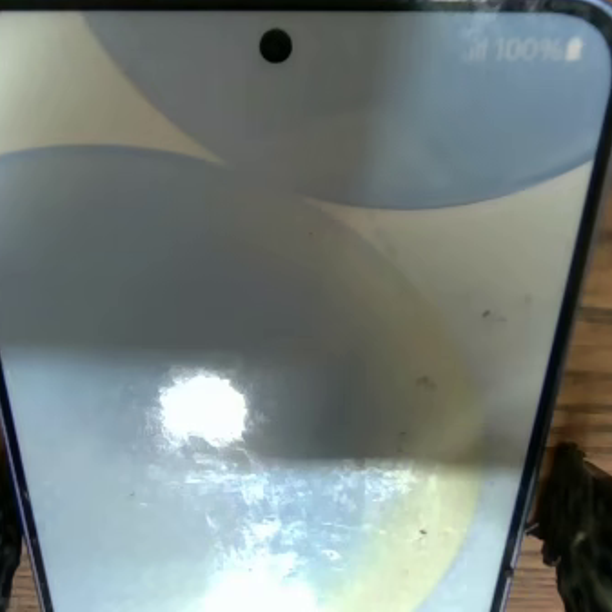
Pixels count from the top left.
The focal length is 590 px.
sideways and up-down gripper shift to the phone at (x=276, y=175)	Right 0 cm and up 5 cm.
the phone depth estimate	7 cm.
